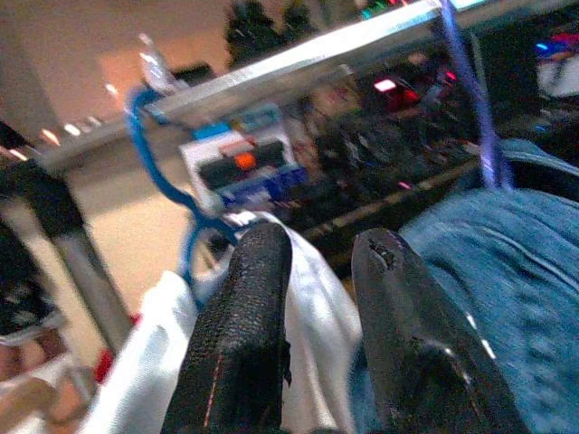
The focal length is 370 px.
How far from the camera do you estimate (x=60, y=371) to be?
1.067 meters

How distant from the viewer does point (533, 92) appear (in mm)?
852

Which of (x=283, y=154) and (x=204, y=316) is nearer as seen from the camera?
(x=204, y=316)

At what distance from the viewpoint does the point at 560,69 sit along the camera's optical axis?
39.80 inches

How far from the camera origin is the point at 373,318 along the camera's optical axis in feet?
0.253

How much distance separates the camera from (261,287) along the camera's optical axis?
69mm

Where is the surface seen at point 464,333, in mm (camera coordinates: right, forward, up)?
(29, 62, -20)

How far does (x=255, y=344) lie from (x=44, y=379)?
127.7 centimetres

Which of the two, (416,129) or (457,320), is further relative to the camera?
(416,129)

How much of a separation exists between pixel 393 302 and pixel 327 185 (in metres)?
0.783

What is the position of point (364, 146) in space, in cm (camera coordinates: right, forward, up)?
(18.0, 95.7, 18.1)

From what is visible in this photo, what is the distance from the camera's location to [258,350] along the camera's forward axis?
0.197 feet

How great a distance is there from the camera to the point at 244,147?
3.648ft

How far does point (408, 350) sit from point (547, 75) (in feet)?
4.174

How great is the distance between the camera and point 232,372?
5.7 cm

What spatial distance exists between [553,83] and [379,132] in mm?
541

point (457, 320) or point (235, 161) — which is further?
point (235, 161)

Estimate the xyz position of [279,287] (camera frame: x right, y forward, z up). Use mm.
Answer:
(-3, 72, -14)

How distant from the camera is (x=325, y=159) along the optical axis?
1091 mm

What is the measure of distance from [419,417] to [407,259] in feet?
0.096

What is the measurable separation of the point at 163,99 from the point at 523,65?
924 mm
